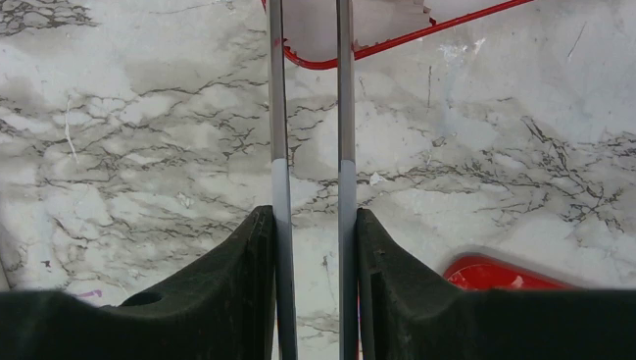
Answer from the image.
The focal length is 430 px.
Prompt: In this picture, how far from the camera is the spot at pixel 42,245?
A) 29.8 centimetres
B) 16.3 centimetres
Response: A

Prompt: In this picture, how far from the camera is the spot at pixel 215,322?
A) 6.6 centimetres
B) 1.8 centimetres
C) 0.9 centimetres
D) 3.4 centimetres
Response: A

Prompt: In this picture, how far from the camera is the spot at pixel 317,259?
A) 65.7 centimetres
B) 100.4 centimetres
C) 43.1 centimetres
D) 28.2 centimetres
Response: D

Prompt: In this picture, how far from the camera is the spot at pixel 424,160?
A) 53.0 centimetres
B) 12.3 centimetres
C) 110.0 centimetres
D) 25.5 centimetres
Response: D

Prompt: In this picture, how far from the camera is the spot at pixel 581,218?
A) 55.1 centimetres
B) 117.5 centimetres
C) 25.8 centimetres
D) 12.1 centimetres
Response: C

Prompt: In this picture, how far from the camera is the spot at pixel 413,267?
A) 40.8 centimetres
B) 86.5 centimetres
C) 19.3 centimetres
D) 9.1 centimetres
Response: D

